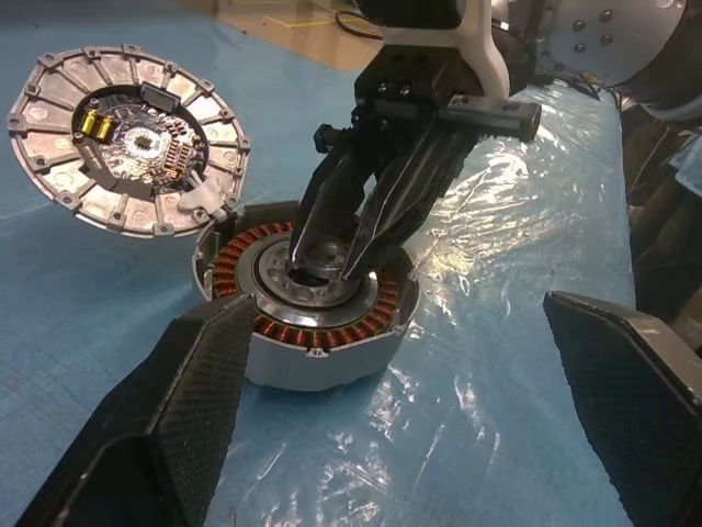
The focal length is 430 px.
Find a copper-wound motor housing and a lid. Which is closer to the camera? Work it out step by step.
Copper-wound motor housing: pixel (325, 335), depth ≈ 16.0 cm
Lid: pixel (129, 139), depth ≈ 18.3 cm
Comparison: 16.0 < 18.3
Answer: copper-wound motor housing
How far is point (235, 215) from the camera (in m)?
0.192
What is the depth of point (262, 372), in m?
0.159
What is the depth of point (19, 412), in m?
0.147
